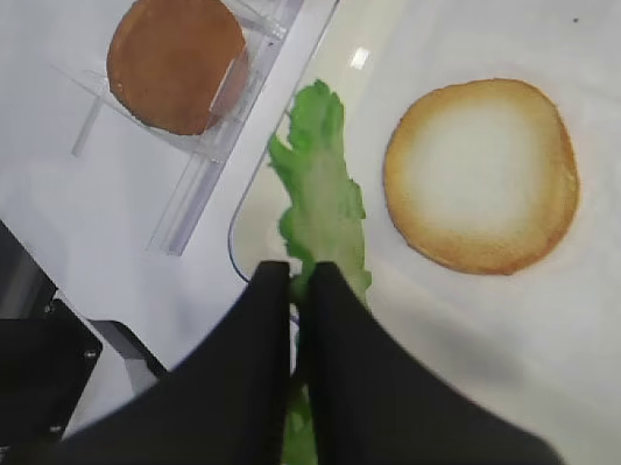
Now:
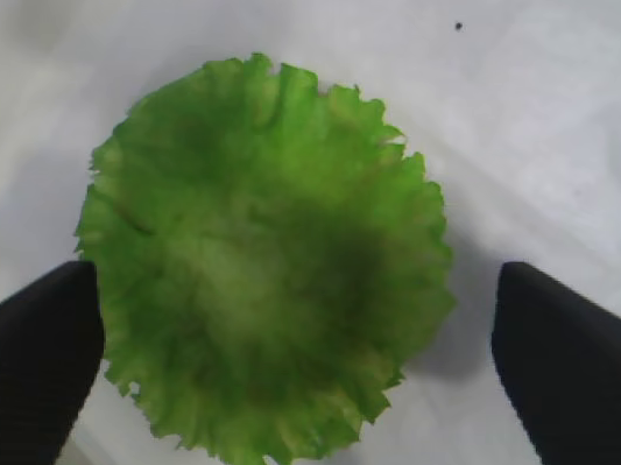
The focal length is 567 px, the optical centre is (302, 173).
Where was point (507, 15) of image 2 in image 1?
[610, 4]
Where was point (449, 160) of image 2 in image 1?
[595, 95]
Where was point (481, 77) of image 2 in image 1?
[603, 42]
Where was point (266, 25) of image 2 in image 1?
[457, 54]
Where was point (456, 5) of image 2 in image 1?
[576, 8]
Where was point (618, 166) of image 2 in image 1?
out of view
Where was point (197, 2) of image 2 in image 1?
[412, 55]
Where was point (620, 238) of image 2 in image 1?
out of view
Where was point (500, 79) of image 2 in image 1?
[616, 40]
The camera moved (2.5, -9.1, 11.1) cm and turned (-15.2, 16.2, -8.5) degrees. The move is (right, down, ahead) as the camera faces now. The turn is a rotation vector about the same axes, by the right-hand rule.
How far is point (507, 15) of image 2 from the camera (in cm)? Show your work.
Match in image 1: (610, 4)
Lens distortion: small
With the camera's turn undone = (610, 4) rotated by (15.2, -16.2, 8.5) degrees = (478, -109)
Shift in y = -109 - 15 = -124 px
Pixels from centre = -109 - 173 = -282 px
Depth = (focal length * move down - pixels from centre * move ahead) / shift = (567 * (-9.1) - (-282) * 11.1) / (-124) = (-5159.7 - (-3130.2)) / (-124) = -2029.5 / (-124) = 16.4 cm
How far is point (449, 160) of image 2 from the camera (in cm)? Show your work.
Match in image 1: (595, 95)
Lens distortion: small
With the camera's turn undone = (595, 95) rotated by (15.2, -16.2, 8.5) degrees = (443, -19)
Shift in y = -19 - 160 = -179 px
Pixels from centre = -19 - 173 = -192 px
Depth = (focal length * move down - pixels from centre * move ahead) / shift = (567 * (-9.1) - (-192) * 11.1) / (-179) = (-5159.7 - (-2131.2)) / (-179) = -3028.5 / (-179) = 16.9 cm
